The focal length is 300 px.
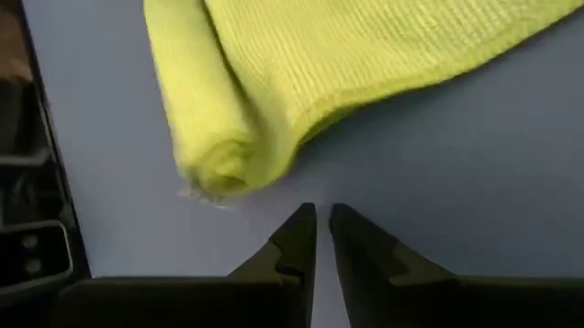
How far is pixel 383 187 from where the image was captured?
0.339ft

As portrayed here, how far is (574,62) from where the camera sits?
76 millimetres

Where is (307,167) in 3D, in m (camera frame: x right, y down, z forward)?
(0.006, 0.002, 0.121)

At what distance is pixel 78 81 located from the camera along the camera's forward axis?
0.23 meters

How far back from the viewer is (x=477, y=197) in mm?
87

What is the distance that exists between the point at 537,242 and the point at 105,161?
246 mm

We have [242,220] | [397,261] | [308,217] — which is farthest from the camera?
[242,220]

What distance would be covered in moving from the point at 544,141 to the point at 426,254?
4.6cm

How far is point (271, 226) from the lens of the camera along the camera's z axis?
0.428 ft

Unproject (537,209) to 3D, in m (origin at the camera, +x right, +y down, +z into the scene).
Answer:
(0.066, 0.012, 0.079)

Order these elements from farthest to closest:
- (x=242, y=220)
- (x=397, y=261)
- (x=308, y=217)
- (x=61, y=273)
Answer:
(x=61, y=273) → (x=242, y=220) → (x=308, y=217) → (x=397, y=261)

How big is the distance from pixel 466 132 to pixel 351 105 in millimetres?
36

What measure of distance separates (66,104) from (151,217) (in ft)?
0.48

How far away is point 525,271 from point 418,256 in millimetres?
39

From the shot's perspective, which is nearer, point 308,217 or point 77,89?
point 308,217

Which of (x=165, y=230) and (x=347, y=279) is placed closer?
(x=347, y=279)

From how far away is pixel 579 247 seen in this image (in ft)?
0.24

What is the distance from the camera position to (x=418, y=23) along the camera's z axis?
0.09 m

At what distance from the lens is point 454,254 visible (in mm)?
89

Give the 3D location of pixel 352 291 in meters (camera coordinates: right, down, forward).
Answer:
(0.017, 0.036, 0.083)

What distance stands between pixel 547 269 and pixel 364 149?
61 mm

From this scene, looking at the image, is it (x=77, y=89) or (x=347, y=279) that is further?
(x=77, y=89)

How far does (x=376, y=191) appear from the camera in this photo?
0.10 metres
